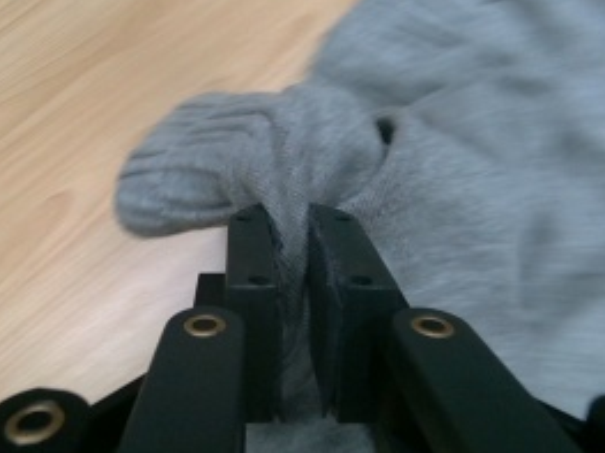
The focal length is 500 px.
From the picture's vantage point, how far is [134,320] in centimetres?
18.6

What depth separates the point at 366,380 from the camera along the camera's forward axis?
0.09m

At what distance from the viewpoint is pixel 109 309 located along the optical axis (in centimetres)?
18.8

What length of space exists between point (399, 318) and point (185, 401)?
3.7 centimetres

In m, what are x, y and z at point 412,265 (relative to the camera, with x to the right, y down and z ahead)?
(0.038, 0.014, 0.181)

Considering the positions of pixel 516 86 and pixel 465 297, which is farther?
pixel 516 86

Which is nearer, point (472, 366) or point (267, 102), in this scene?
point (472, 366)

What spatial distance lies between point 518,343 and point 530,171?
0.214ft

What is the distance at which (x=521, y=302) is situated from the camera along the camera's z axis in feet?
0.60

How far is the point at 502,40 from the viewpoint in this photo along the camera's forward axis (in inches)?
8.52

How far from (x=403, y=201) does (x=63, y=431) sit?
148mm

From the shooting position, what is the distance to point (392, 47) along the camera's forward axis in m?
0.22

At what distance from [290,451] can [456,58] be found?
0.17 meters

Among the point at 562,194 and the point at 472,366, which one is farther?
the point at 562,194

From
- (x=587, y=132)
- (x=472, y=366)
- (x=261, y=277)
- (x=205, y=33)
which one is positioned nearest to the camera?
(x=472, y=366)

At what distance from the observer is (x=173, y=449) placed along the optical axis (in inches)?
2.05

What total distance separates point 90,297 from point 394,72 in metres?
0.15

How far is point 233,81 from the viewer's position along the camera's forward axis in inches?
8.62

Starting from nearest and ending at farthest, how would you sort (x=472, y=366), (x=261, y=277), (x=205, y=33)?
1. (x=472, y=366)
2. (x=261, y=277)
3. (x=205, y=33)

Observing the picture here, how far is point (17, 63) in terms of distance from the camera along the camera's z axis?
23.3cm

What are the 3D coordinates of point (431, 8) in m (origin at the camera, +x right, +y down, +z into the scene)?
(0.055, -0.095, 0.223)

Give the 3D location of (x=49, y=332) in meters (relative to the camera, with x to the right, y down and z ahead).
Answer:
(-0.100, 0.042, 0.186)

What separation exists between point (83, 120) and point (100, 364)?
110 millimetres
